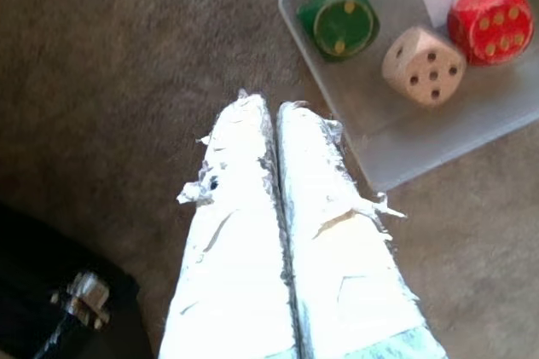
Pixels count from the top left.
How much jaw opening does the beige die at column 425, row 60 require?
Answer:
6.1 cm
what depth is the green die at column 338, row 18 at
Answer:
41.1 cm
